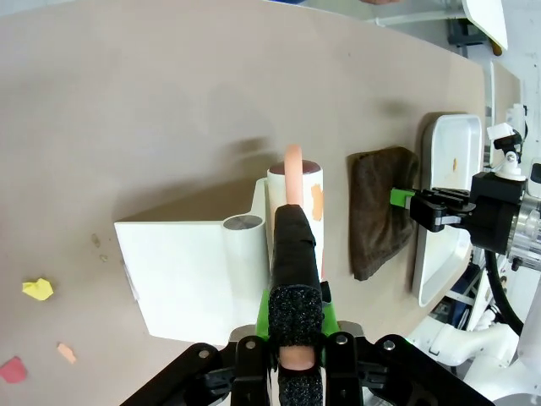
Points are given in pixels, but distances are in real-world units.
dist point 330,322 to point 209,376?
The distance is about 5.0 cm.
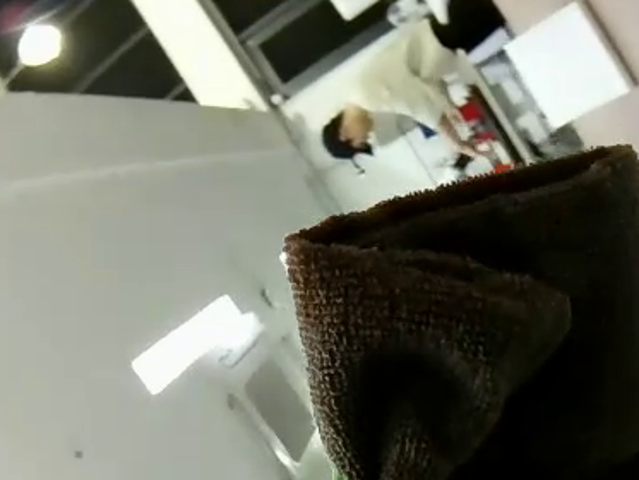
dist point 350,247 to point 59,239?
The distance is about 268.3 cm.
